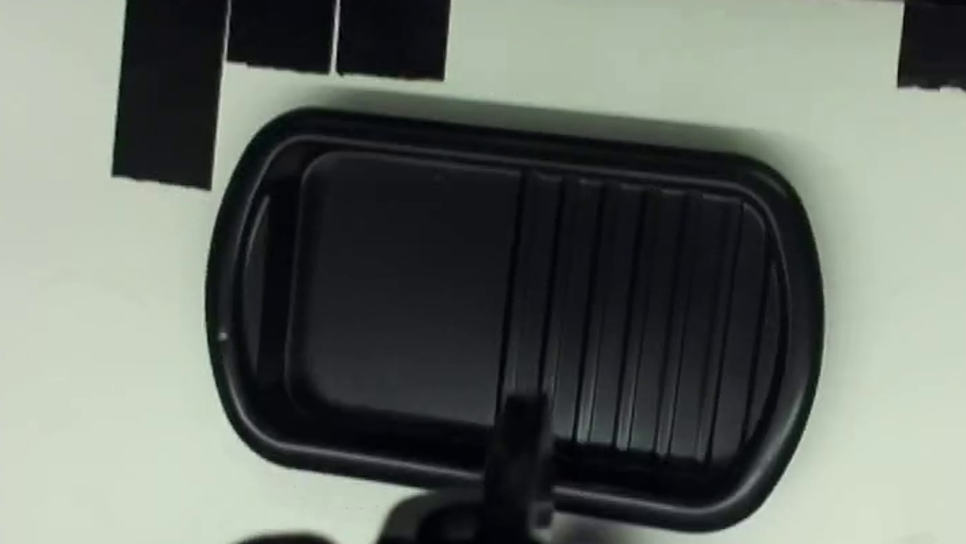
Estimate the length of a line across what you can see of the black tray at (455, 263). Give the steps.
Physical size ≈ 26.1 cm
Opposite edges: (207, 286), (819, 355)
Apparent size = sqrt((819 - 207)^2 + (355 - 286)^2) = 616 px
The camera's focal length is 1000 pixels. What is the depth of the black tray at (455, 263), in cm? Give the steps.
Distance from the camera = focal length * physical size / apparent size = 1000 * 26.1 / 616 = 42.4 cm
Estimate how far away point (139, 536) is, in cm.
47.0
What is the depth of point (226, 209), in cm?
43.1
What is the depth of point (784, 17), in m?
0.41
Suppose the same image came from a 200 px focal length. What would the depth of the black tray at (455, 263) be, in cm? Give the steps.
Distance from the camera = focal length * physical size / apparent size = 200 * 26.1 / 616 = 8.5 cm
